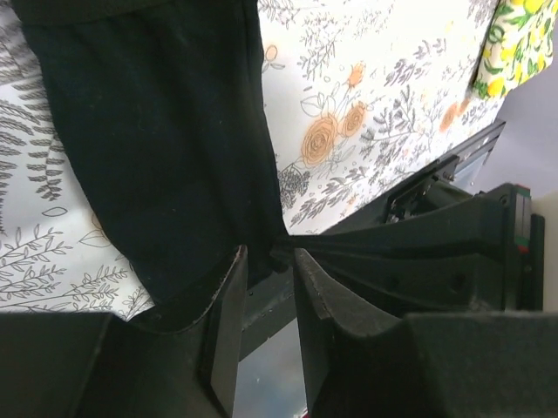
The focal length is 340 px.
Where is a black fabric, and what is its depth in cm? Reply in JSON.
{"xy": [153, 87], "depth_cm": 14.3}
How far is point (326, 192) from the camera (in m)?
0.308
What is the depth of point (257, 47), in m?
0.163
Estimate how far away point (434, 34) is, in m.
0.302
